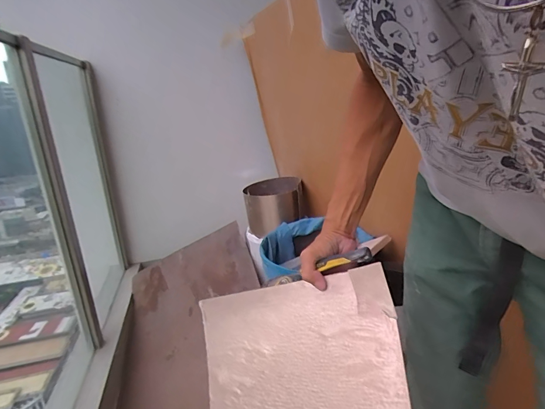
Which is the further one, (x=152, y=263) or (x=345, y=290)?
(x=152, y=263)

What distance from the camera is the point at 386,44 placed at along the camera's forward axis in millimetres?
265

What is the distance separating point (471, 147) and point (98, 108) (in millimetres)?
1977

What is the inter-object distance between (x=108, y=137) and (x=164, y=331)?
110.8 centimetres

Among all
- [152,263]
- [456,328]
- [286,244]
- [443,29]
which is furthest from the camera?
[152,263]

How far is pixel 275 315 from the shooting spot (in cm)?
50.3

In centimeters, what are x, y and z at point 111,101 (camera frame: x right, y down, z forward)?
(-92.4, -59.2, 193.8)

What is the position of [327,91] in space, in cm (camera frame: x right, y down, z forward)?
(22.9, -47.4, 141.5)

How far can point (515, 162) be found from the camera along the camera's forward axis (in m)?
0.244

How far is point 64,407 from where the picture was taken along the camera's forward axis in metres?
1.034

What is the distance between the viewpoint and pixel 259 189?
5.258ft

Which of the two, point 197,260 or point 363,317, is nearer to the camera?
point 363,317

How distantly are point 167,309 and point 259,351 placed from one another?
3.613 feet

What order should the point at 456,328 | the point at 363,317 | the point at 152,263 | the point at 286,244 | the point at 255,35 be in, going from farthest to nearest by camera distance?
the point at 152,263 → the point at 255,35 → the point at 286,244 → the point at 456,328 → the point at 363,317

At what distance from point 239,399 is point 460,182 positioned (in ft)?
1.373

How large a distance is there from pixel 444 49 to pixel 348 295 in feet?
1.085

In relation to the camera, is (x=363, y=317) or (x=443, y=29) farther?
(x=363, y=317)

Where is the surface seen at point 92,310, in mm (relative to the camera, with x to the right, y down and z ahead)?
(-667, 391, 1253)

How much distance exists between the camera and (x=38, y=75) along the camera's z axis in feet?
3.857

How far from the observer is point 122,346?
50.72 inches

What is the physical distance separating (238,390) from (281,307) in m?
0.136

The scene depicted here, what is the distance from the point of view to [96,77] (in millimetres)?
1872

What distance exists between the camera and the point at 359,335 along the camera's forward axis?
43.4cm
